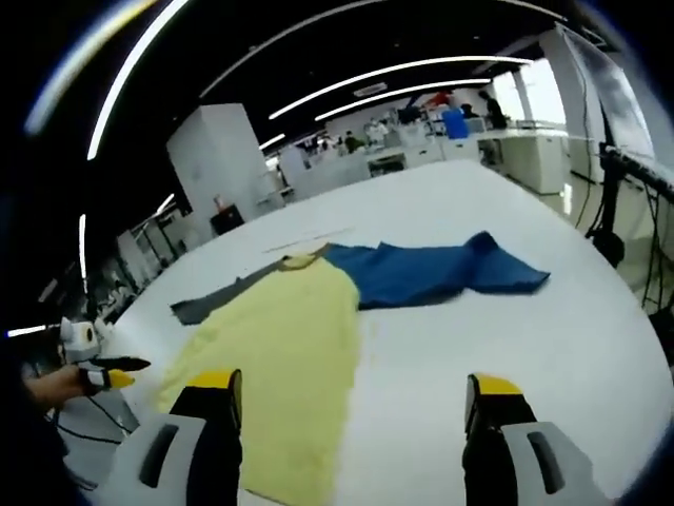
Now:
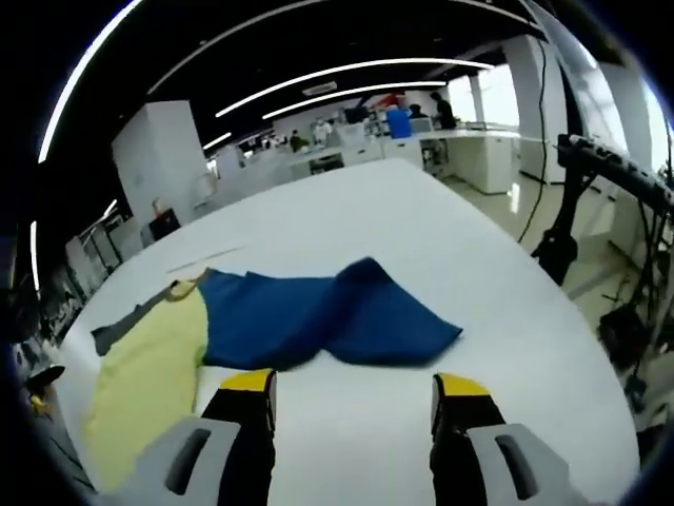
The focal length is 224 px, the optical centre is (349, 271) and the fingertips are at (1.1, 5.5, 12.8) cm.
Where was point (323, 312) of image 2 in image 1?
[463, 264]
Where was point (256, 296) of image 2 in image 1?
[393, 261]
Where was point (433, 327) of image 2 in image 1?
[532, 273]
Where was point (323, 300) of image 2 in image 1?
[460, 259]
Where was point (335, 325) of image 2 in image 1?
[472, 272]
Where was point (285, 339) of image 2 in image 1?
[437, 284]
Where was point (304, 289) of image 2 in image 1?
[439, 253]
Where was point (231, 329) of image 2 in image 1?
[380, 282]
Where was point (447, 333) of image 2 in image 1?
[541, 277]
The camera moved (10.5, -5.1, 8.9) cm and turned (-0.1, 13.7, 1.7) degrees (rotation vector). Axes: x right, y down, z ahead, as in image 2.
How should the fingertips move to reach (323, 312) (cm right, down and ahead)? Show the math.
In image 1: (463, 264)
Lens distortion: too large to triangulate
Depth ≈ 20.2 cm
Right of the camera = (x − centre x) × depth / focal length = (323 − 349) × 20.2 / 224 = -2.3 cm
Down from the camera = (y − centre y) × depth / focal length = (312 − 271) × 20.2 / 224 = 3.7 cm
Offset = (right, down, depth) − fingertips = (-2.3, 3.7, 20.2) − (1.1, 5.5, 12.8) = (-3.4, -1.8, 7.4) cm
Is that point where the fingertips would close? no
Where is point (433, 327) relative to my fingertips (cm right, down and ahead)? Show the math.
In image 1: (532, 273)
Lens distortion: too large to triangulate
Depth ≈ 17.2 cm
Right of the camera ≈ 6.9 cm
Down from the camera ≈ 4.6 cm
Offset = (right, down, depth) − fingertips = (6.9, 4.6, 17.2) − (1.1, 5.5, 12.8) = (5.8, -0.9, 4.4) cm
Is that point where the fingertips would close? no
